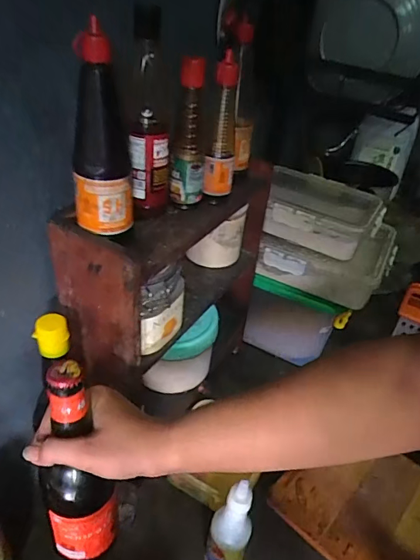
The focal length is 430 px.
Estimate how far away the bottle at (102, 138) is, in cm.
38.5
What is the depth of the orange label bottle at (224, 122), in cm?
48.5
